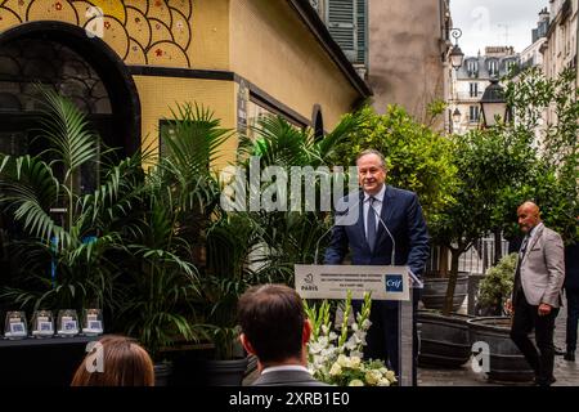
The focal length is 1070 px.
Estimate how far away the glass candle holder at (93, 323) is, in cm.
733.2
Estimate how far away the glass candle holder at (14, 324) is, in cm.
723.0
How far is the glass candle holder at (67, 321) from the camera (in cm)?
724.0
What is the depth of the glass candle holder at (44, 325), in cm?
721.5
